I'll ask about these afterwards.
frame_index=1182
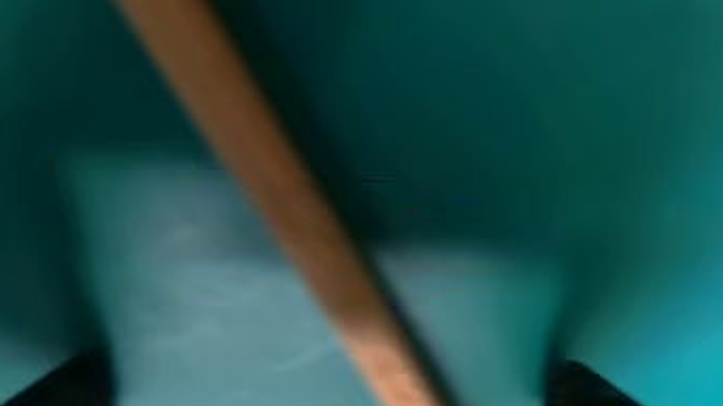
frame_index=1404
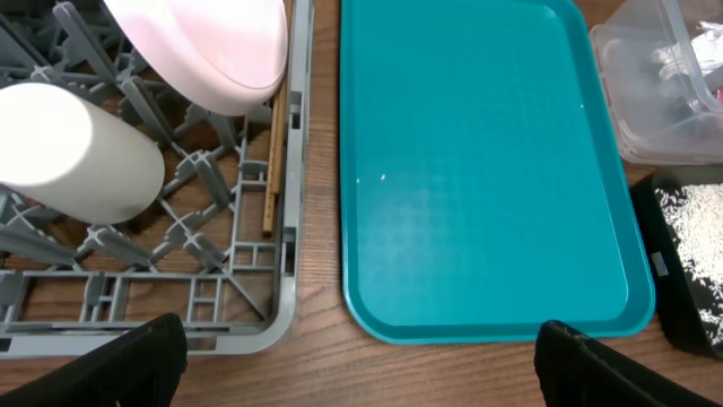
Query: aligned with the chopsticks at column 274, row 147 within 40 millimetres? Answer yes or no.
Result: no
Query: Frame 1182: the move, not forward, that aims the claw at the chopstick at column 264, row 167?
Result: 7 millimetres to the left, 33 millimetres up
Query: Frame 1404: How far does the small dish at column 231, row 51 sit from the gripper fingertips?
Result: approximately 223 millimetres
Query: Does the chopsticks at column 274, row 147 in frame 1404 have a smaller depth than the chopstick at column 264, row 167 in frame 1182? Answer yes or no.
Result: no
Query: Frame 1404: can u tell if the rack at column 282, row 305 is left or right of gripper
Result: left
